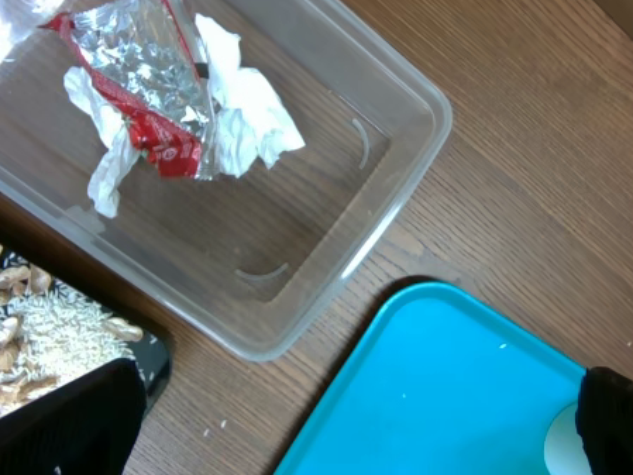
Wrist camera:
Along the gripper frame's vertical axis, how far is the crinkled red-and-silver wrapper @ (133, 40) from where the gripper points?
5.0 centimeters up.
For alignment with the crinkled red-and-silver wrapper, what lateral step should the arm take?
13.8 centimeters to the left.
Ignoring left-right and up-down, how far ahead of the fingers along the gripper's axis is the crinkled red-and-silver wrapper?
22.1 centimeters.
